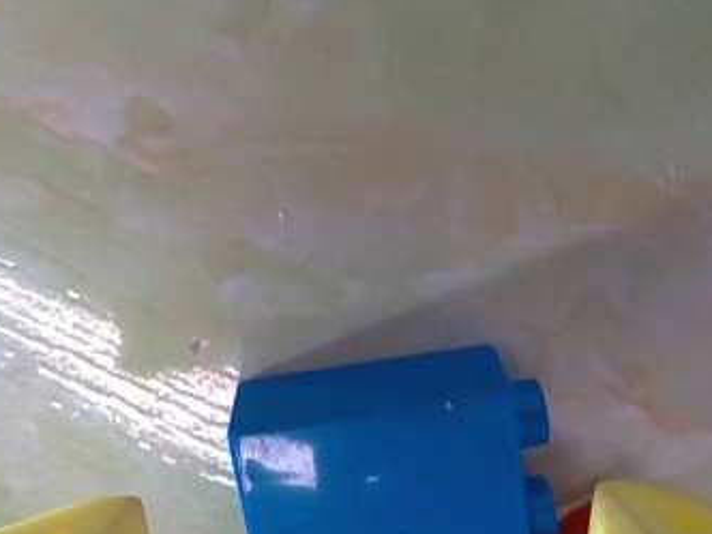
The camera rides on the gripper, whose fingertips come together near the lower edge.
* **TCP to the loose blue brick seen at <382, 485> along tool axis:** 2 cm
